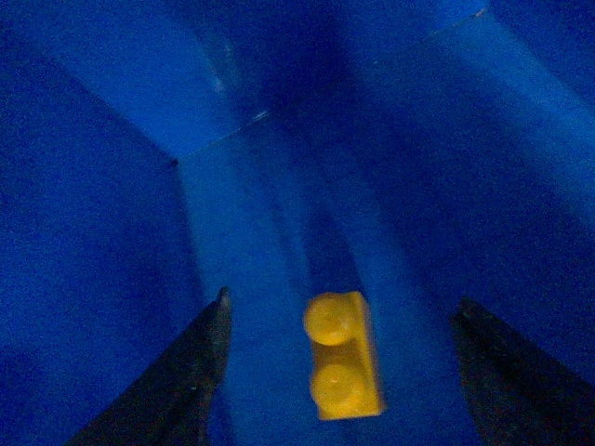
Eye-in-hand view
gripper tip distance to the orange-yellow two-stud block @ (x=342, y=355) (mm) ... 105
